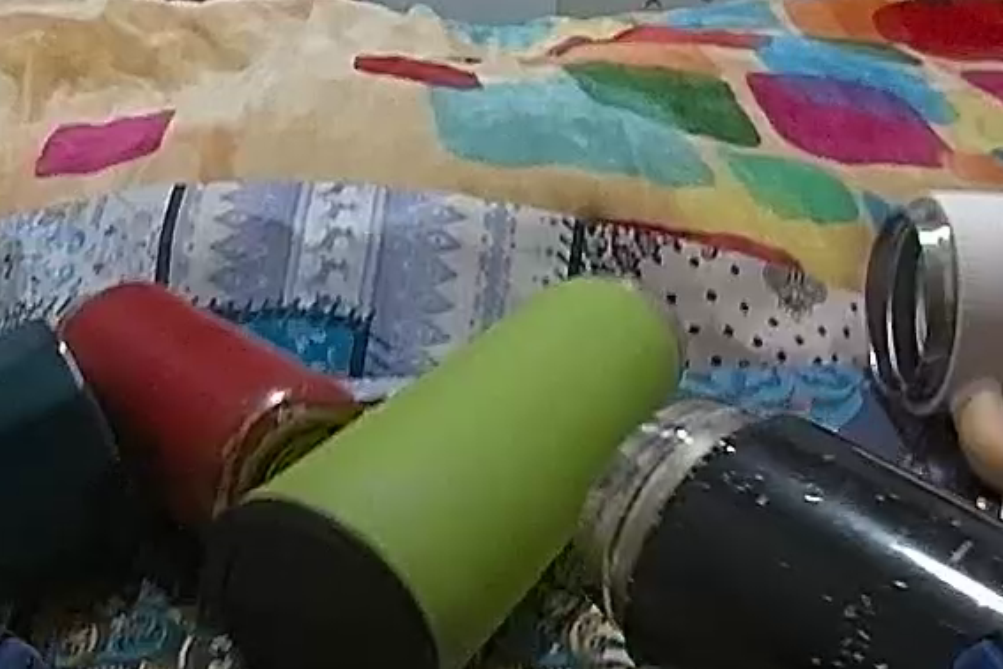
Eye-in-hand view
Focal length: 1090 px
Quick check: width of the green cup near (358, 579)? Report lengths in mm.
about 58 millimetres

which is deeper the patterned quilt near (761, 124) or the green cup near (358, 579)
the patterned quilt

